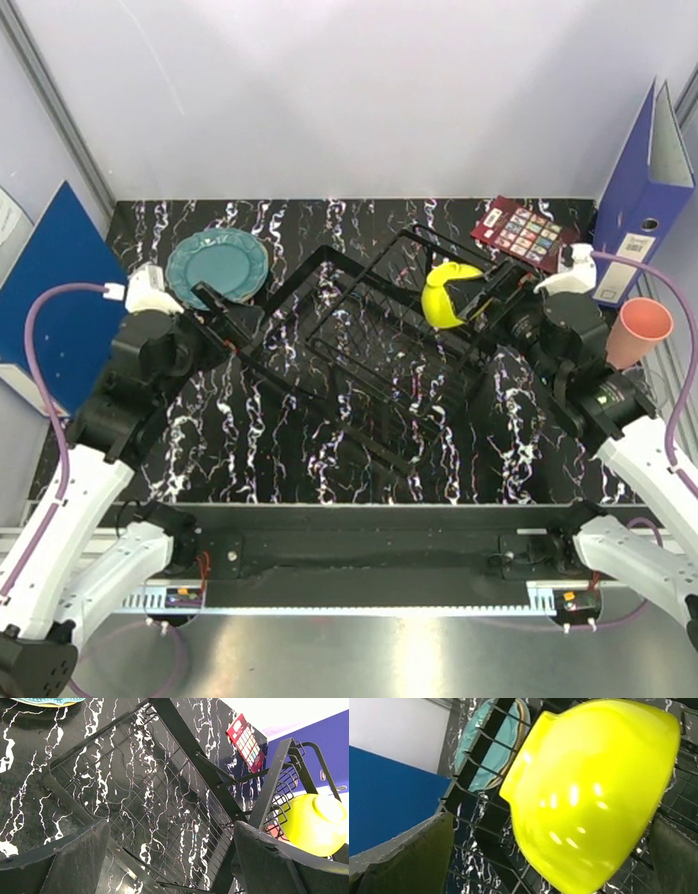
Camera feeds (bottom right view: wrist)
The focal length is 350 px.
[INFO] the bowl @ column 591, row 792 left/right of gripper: right
